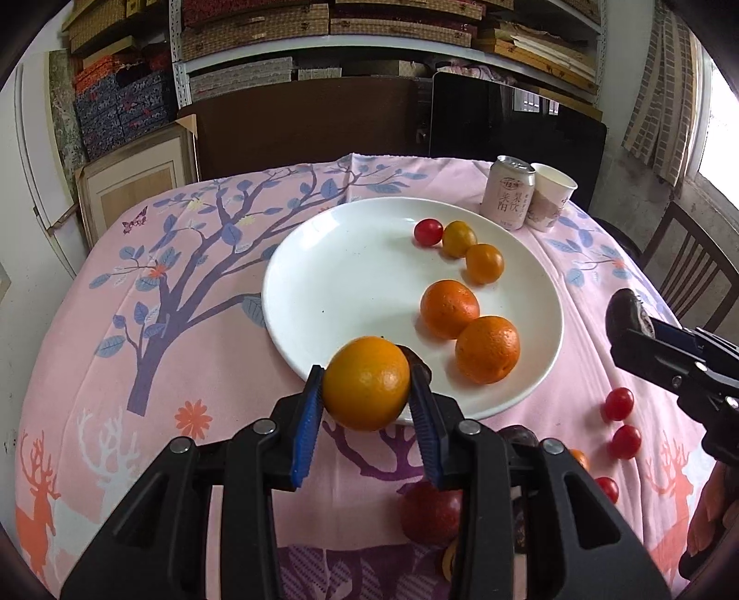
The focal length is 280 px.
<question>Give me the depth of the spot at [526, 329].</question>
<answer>216 millimetres</answer>
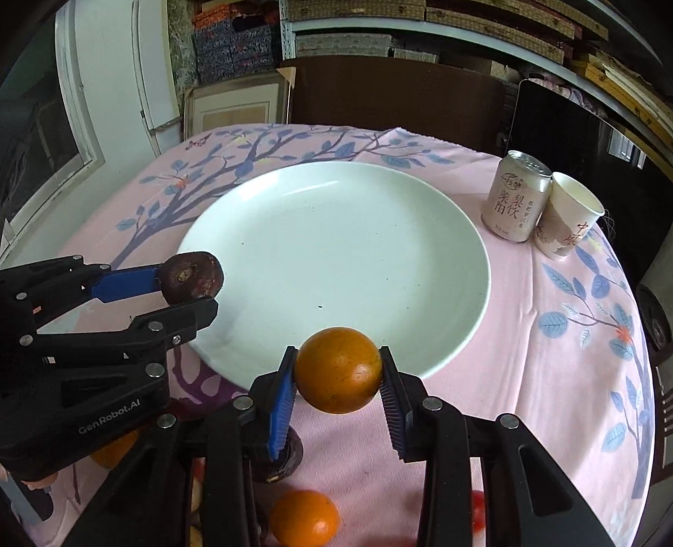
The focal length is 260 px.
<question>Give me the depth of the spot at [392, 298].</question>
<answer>196 millimetres</answer>
